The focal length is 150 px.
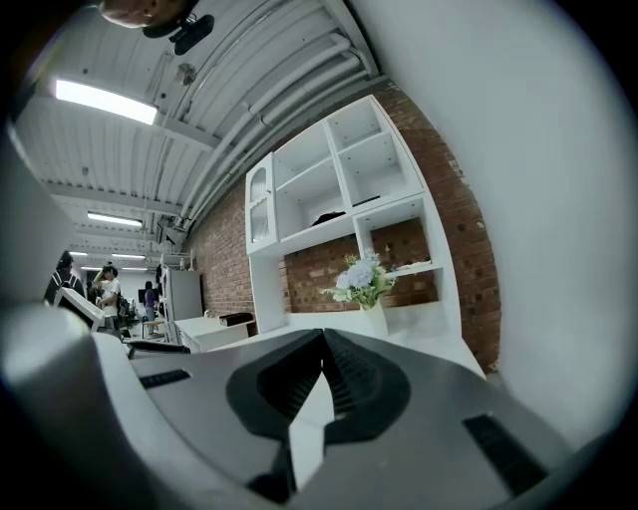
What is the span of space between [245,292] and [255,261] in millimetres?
708

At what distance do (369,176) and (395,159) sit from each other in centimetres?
16.7

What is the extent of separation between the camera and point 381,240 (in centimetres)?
77.4

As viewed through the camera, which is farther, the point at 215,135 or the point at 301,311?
the point at 215,135

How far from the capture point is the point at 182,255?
2467 millimetres

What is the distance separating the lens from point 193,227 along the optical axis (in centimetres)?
279.7

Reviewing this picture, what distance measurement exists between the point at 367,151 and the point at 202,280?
116.11 inches

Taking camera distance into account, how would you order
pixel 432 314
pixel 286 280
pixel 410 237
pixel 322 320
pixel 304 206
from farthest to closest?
pixel 286 280
pixel 304 206
pixel 322 320
pixel 410 237
pixel 432 314

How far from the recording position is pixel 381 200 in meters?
0.506

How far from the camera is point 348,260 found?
428 millimetres

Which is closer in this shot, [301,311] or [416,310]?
[416,310]

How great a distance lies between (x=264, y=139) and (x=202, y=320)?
218.8 cm

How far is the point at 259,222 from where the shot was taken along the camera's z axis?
33.69 inches

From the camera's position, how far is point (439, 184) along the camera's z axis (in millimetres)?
631

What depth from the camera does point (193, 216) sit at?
7.258 feet

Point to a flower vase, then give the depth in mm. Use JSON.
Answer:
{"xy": [373, 317], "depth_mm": 360}

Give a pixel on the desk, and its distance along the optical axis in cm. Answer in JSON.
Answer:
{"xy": [436, 348], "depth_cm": 33.9}

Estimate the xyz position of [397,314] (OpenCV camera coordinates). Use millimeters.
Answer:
(361, 281, 646)

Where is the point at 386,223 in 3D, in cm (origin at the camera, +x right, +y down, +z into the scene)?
(30.1, -14.7, 66.1)
